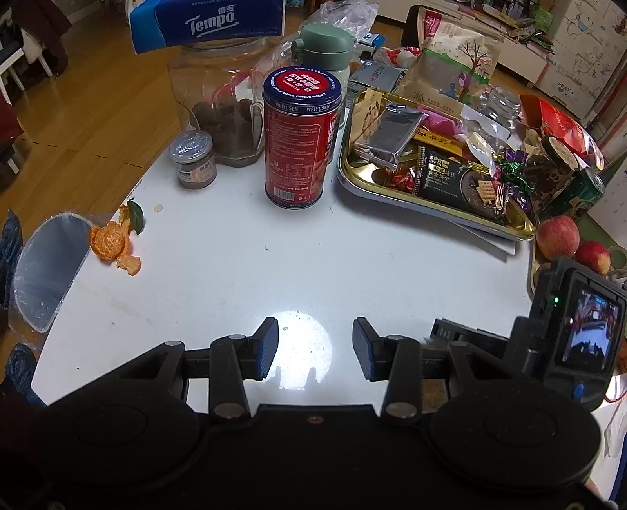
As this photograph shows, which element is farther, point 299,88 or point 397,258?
point 397,258

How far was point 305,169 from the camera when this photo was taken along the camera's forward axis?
0.964ft

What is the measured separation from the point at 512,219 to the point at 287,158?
0.298m

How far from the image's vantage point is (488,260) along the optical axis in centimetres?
35.3

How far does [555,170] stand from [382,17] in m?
2.009

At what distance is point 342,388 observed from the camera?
26.4 cm

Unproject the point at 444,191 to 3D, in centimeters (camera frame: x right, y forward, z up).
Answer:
(14.7, 30.9, 7.4)

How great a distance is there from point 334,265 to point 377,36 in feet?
2.058

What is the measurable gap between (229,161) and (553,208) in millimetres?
515

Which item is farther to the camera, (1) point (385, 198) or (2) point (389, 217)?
(2) point (389, 217)

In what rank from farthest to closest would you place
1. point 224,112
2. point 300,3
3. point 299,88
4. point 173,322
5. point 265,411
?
point 300,3, point 224,112, point 173,322, point 299,88, point 265,411

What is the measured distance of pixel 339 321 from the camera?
0.296 meters

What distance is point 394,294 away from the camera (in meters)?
0.316

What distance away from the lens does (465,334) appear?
0.226 metres

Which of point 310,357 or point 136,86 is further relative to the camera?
point 136,86

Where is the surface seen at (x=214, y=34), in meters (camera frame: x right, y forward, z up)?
(-0.100, 0.213, 0.216)

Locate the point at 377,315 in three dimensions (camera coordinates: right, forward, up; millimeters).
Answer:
(65, 303, -63)

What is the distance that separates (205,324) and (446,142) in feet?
1.196

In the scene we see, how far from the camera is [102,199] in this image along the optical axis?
0.675 metres

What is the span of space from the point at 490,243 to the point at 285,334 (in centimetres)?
30.8

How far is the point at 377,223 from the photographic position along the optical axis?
35.8cm

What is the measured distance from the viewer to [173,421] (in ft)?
0.168

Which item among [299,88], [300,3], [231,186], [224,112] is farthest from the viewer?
[300,3]
